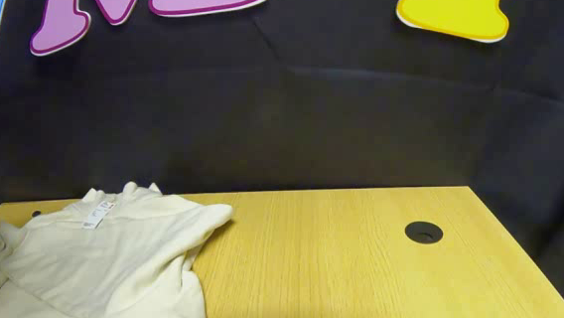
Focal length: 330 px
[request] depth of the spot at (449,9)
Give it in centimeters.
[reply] 32.3 centimeters
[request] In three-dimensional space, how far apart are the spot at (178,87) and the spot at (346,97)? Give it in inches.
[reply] 9.1 inches
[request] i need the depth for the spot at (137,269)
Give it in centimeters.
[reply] 32.4 centimeters
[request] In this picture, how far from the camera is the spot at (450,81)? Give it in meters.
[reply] 0.391 meters
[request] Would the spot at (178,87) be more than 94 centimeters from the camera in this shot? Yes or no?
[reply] no
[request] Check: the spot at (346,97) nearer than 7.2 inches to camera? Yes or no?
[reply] no
